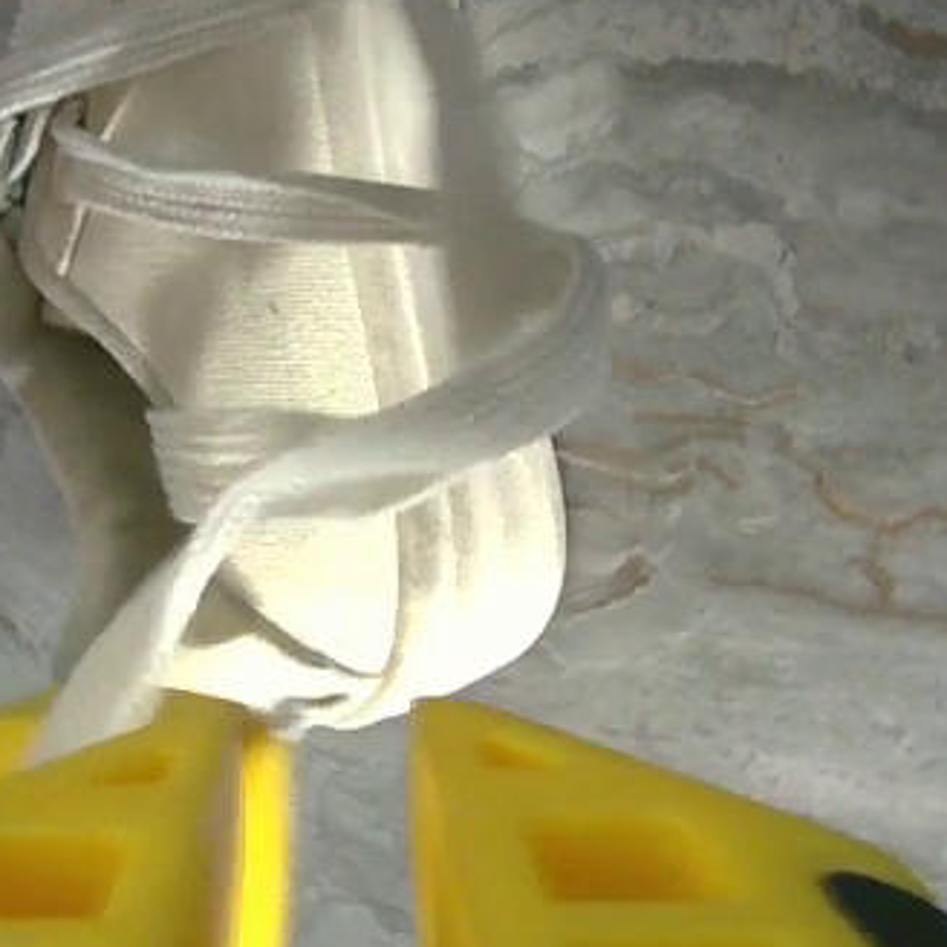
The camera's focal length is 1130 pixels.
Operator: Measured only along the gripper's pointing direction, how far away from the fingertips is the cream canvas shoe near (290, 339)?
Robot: The cream canvas shoe near (290, 339): 0.106m.
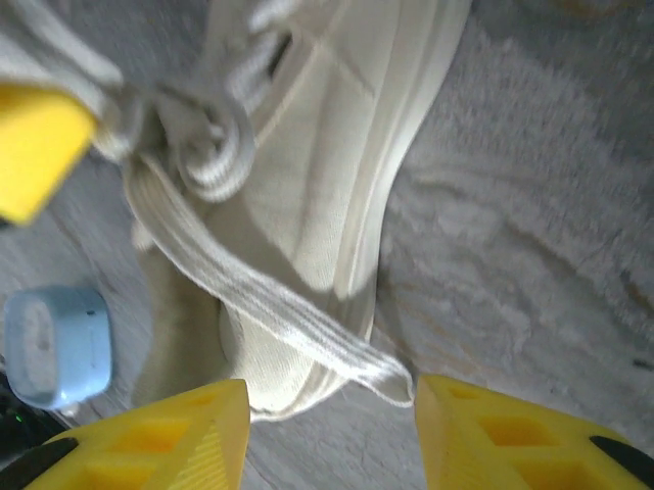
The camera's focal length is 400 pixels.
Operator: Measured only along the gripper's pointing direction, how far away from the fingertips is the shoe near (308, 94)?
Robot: The shoe near (308, 94): 0.061m.
